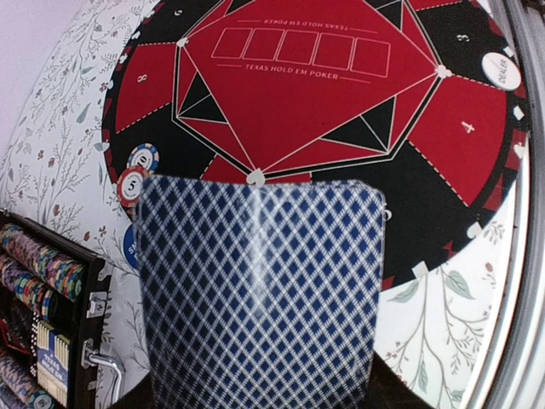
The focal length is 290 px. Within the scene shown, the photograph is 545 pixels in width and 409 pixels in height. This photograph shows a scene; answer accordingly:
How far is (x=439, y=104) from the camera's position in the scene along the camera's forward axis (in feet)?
0.730

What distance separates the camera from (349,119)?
23.8 centimetres

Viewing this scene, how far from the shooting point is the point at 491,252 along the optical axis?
18.9 cm

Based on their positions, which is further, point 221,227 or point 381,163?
point 381,163

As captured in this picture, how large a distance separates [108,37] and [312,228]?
46.5 centimetres

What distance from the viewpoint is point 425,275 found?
0.656 ft

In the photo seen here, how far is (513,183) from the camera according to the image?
19.4 centimetres

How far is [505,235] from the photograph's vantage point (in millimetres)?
189

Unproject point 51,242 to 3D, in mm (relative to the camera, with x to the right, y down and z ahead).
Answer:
(-240, 46, 255)

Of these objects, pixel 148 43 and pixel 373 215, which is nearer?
pixel 373 215

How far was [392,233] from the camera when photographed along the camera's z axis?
0.694 feet

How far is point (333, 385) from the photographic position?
6.2 cm

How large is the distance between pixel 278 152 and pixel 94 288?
215 mm

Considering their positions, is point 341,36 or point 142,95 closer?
point 341,36

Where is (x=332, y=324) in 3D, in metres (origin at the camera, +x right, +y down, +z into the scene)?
(0.015, 0.029, 0.063)

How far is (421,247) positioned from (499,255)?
7.5 centimetres

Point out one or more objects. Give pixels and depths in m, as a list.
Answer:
- card [255,298]: 0.061 m

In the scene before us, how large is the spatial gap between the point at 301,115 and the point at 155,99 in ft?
0.542
